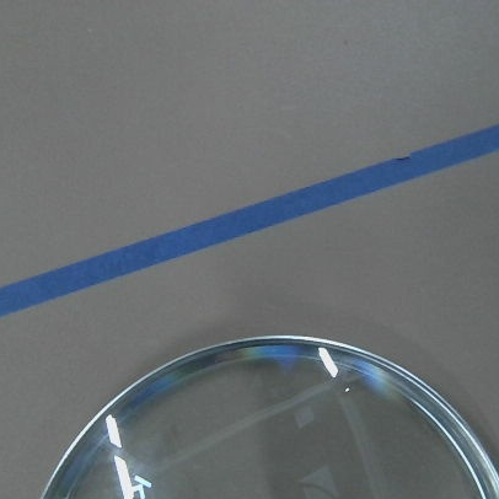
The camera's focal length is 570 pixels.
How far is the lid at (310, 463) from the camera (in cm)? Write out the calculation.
Physical size ≈ 15.5 cm
Opposite edges: (60, 463), (489, 463)
Size in the image = 489 − 60 = 429 px
Distance = focal length × physical size / size in the image = 570 × 15.5 / 429 = 20.6 cm
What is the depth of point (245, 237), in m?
0.214
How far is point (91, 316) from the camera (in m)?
0.206
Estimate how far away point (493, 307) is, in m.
0.221
